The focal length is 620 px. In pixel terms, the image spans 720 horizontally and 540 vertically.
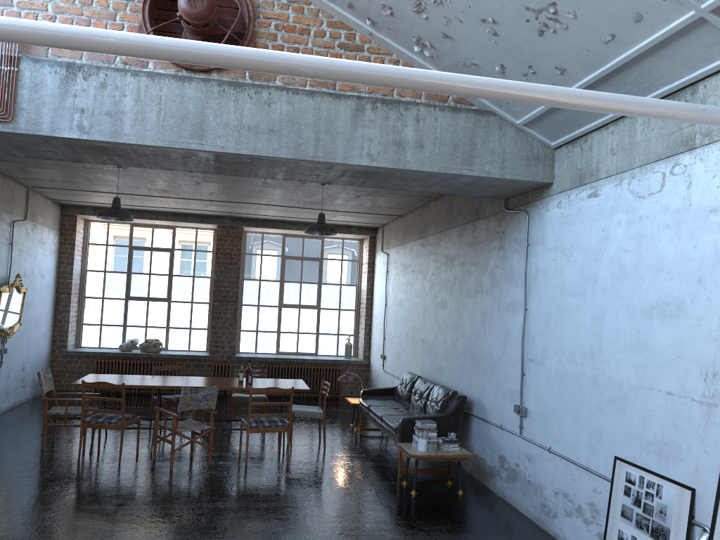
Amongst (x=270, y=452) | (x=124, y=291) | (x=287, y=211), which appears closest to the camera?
(x=270, y=452)

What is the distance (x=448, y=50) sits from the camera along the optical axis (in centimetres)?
565

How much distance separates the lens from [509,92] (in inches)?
110

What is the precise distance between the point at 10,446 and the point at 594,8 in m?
8.46

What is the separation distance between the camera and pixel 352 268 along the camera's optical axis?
597 inches

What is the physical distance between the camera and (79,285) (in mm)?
13779

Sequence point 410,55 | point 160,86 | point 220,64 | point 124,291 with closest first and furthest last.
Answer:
point 220,64, point 160,86, point 410,55, point 124,291

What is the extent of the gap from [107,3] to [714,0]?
16.0ft

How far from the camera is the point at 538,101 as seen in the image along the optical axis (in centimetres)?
284

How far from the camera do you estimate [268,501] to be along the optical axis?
21.3ft

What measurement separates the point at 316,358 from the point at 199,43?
11.9 metres

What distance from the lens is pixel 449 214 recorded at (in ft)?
30.9

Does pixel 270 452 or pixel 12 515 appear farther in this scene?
pixel 270 452

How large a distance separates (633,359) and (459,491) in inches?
121

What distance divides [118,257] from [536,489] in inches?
432

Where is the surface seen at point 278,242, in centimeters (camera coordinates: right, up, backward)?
(-193, 66, -1485)

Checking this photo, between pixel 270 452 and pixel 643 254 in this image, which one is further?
pixel 270 452

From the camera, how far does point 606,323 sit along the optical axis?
17.3 ft

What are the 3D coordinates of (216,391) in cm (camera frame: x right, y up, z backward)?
(-179, -151, -779)

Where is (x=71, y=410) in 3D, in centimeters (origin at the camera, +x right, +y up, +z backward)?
(-394, -193, -852)

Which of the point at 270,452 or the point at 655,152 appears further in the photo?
the point at 270,452

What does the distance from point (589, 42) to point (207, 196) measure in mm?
7942

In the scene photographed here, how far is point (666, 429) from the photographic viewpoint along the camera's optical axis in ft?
14.6
